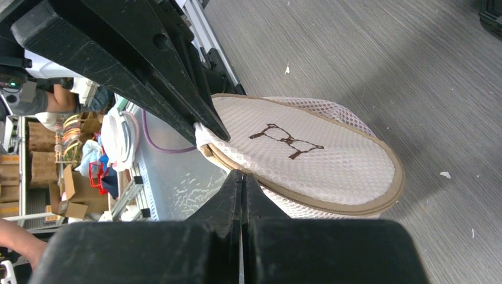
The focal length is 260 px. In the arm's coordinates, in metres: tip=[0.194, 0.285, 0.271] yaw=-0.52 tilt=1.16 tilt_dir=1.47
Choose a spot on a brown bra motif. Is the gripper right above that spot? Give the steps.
Brown bra motif: pixel (288, 140)
Going straight down, the gripper lands at: (379, 175)
Error right in the image ≈ -0.008 m
Error up in the image ≈ 0.028 m
Image right, in the arm's axes = (cos(yaw), sin(yaw)) = (cos(-0.52), sin(-0.52)) = (0.868, -0.497)
Image up, in the arm's axes = (-sin(yaw), cos(yaw)) = (0.497, 0.868)
Move = error right × image right + error up × image up = -0.008 × (0.868, -0.497) + 0.028 × (0.497, 0.868) = (0.007, 0.028) m
Goal = tip + move = (0.194, 0.285) + (0.007, 0.028) = (0.201, 0.313) m
Distance to move = √(0.007² + 0.028²) = 0.029 m
Lined up (within 0.02 m)? 0.029 ≥ 0.02, so no
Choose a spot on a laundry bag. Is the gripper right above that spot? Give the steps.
Laundry bag: pixel (327, 170)
Going straight down, the gripper lands at: (379, 175)
Error right in the image ≈ 0.025 m, ignoring height (the point only appears left of the landing spot because of the viewpoint)
Error up in the image ≈ 0.004 m
Image right, in the arm's axes = (cos(yaw), sin(yaw)) = (cos(-0.52), sin(-0.52)) = (0.868, -0.497)
Image up, in the arm's axes = (-sin(yaw), cos(yaw)) = (0.497, 0.868)
Move = error right × image right + error up × image up = 0.025 × (0.868, -0.497) + 0.004 × (0.497, 0.868) = (0.024, -0.009) m
Goal = tip + move = (0.194, 0.285) + (0.024, -0.009) = (0.218, 0.276) m
Distance to move = √(0.024² + (-0.009)²) = 0.026 m
Lined up (within 0.02 m)? 0.026 ≥ 0.02, so no
